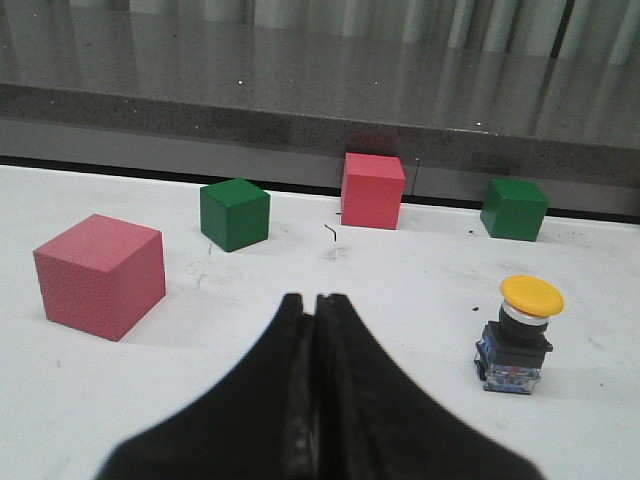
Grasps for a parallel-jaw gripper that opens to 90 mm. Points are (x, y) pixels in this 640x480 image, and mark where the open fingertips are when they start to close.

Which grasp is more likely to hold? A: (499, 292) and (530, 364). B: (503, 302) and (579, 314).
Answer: A

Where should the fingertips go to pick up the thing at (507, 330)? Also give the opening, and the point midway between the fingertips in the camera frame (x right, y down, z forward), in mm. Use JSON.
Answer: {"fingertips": [[478, 323], [562, 331]], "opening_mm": 56, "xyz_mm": [132, 72, 327]}

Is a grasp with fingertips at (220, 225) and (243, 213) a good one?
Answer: No

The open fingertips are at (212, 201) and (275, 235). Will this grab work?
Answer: Yes

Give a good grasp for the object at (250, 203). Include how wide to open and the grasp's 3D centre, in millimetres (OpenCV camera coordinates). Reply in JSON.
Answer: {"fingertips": [[202, 236], [281, 218]], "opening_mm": 81, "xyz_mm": [-72, 8, 460]}

